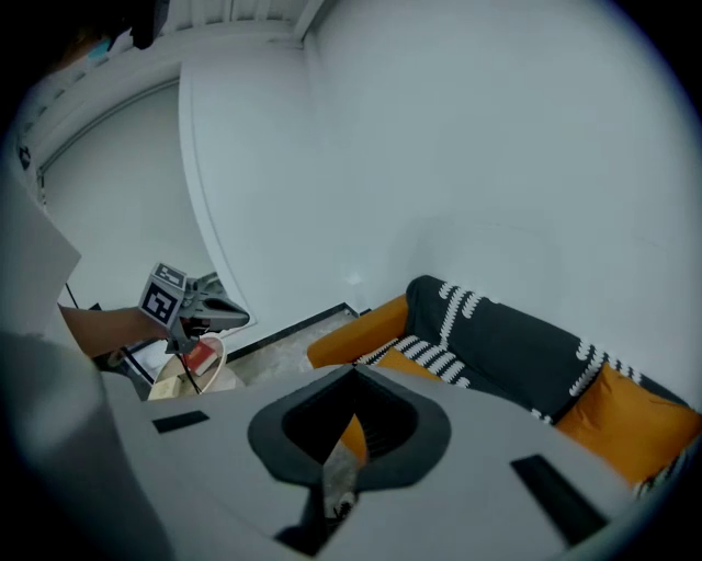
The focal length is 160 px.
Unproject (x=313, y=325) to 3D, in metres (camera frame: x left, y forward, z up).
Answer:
(0.387, 1.463, -0.411)

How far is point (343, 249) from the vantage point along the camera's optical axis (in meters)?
1.356

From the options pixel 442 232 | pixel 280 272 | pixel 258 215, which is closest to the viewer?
pixel 442 232

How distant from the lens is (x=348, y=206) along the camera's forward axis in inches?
43.51

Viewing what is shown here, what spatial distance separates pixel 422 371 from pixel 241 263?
1221 millimetres

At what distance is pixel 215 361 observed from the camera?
0.692 m

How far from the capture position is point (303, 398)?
2.53 inches

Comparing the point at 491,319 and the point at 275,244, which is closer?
the point at 491,319

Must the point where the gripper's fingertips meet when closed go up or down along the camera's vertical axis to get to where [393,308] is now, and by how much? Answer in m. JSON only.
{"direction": "down", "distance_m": 0.079}

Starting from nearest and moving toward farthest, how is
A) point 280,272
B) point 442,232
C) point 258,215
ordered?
point 442,232, point 258,215, point 280,272

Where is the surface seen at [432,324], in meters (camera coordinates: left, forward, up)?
(-0.354, 0.708, -0.201)

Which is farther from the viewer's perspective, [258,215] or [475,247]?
[258,215]

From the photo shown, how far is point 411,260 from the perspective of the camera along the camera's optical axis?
0.822 metres

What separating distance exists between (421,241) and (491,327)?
18.33 inches

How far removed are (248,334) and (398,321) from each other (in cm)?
119.4

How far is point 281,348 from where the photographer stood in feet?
4.176

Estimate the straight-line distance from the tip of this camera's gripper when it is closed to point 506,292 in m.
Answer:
0.662

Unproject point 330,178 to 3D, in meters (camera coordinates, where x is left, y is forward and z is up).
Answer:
(0.185, 1.116, 0.773)

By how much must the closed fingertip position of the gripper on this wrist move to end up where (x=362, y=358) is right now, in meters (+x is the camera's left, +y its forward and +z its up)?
(-0.040, 0.616, -0.306)

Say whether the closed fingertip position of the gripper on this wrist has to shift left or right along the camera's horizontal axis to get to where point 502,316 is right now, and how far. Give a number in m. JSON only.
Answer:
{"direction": "right", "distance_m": 0.536}

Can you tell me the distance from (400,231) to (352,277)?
0.636 m

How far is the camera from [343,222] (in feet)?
4.019

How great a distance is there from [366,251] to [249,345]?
4.086ft

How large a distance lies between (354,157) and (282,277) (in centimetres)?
96.7

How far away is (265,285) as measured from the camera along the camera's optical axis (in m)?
1.152

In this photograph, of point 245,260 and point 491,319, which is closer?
point 491,319

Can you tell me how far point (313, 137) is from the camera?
3.126ft
